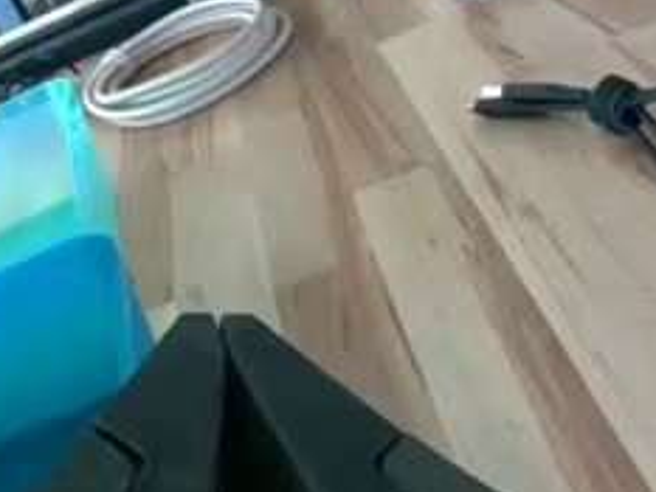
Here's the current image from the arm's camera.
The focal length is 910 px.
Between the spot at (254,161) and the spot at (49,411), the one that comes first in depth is the spot at (49,411).
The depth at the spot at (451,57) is 502mm.
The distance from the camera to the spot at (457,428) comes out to 301mm.
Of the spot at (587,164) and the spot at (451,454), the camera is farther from the spot at (587,164).
